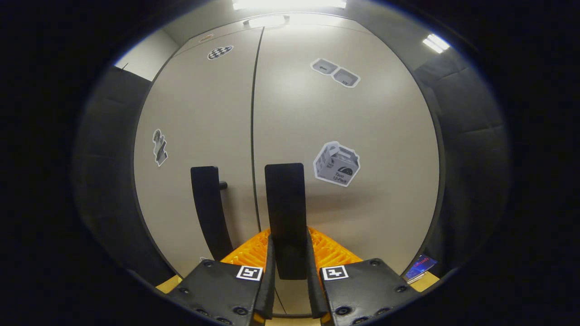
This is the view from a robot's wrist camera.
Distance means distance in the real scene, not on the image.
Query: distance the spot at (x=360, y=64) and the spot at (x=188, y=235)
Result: 36.7 cm
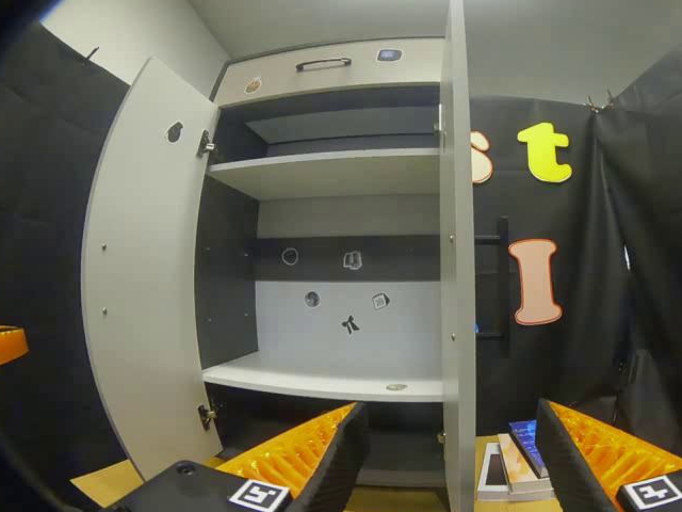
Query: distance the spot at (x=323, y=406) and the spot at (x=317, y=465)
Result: 64.3 cm
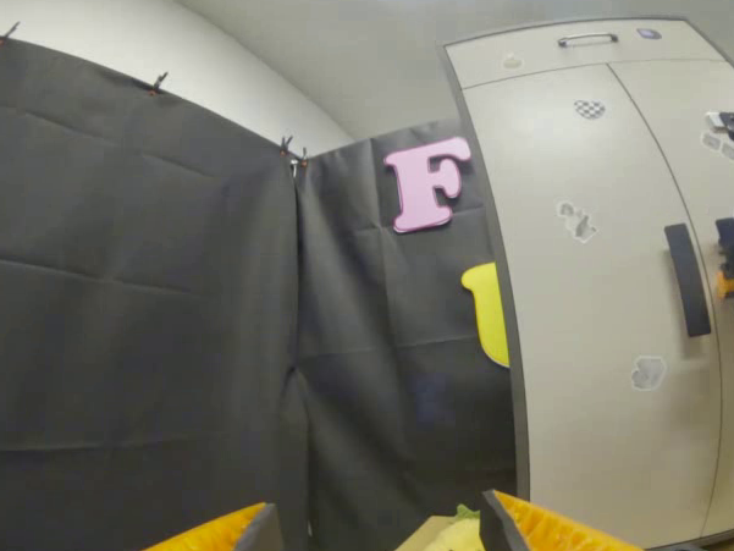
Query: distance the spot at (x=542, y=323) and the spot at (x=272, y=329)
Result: 77.9 cm
